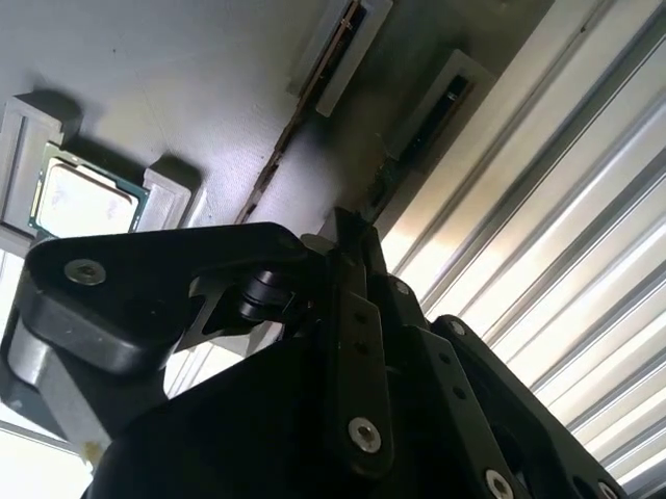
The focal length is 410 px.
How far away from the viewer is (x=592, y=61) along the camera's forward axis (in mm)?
140

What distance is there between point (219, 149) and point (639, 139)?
0.512 feet

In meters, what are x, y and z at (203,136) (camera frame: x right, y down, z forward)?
(-0.046, -0.040, 0.147)

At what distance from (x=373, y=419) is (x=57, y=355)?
52 millimetres

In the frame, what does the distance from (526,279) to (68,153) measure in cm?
18.8

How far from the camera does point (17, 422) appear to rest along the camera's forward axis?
0.234 meters

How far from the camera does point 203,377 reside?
0.213 meters

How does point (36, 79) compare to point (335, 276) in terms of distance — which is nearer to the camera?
point (335, 276)

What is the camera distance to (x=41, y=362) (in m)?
0.069

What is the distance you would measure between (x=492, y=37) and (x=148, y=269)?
125 mm

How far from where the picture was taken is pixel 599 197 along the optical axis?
0.163 m

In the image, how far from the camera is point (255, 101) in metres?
0.141

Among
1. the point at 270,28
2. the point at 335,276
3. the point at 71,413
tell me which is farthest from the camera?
the point at 270,28

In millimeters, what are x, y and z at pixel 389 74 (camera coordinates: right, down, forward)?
(19, -58, 137)

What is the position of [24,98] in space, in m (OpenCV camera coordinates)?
(-0.102, -0.050, 0.135)

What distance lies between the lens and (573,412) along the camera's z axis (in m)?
0.220

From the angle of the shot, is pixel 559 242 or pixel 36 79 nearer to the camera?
pixel 36 79

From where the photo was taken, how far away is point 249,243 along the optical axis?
103 mm

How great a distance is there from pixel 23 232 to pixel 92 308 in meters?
0.123

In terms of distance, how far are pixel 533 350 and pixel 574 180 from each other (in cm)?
8.7

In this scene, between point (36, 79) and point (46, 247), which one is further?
point (36, 79)

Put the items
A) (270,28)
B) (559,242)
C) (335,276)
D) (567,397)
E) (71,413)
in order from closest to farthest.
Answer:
(71,413) → (335,276) → (270,28) → (559,242) → (567,397)

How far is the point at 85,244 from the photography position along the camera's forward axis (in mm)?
79
